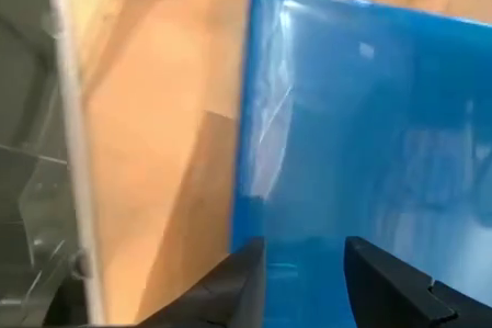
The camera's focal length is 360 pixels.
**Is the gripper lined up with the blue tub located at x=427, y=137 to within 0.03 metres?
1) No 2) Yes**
1) No

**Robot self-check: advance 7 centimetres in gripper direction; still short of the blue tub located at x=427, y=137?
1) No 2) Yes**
1) No

